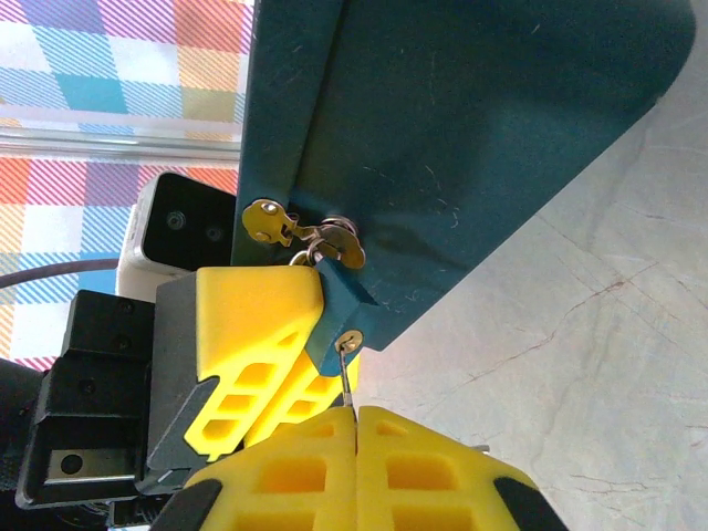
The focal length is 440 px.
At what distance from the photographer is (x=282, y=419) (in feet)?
0.45

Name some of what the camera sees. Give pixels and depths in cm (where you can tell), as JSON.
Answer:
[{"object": "brass hasp", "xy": [301, 231], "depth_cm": 12.5}, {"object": "key", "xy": [345, 378]}, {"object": "table", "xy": [575, 331], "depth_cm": 15.7}, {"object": "small blue padlock", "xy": [341, 315], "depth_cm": 11.2}]

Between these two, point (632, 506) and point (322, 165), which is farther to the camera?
point (632, 506)

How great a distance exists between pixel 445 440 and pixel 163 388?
3.46 inches

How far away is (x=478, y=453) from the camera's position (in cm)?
7.0

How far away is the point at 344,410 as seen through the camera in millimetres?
87

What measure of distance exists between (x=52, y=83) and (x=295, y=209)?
0.74m

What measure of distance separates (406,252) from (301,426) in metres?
0.07

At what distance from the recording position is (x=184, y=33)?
58.8cm

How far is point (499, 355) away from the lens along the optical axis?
199 mm

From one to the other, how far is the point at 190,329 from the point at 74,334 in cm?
5.3

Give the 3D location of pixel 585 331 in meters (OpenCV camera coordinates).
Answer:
(0.084, 0.023, 0.153)

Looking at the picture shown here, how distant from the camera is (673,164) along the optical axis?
123mm

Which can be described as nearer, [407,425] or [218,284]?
[407,425]

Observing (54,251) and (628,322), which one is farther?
(54,251)

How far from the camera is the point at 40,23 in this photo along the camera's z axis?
556mm

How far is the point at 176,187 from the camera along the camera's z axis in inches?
7.48

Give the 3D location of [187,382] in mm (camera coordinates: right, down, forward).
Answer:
(-42, 30, 114)
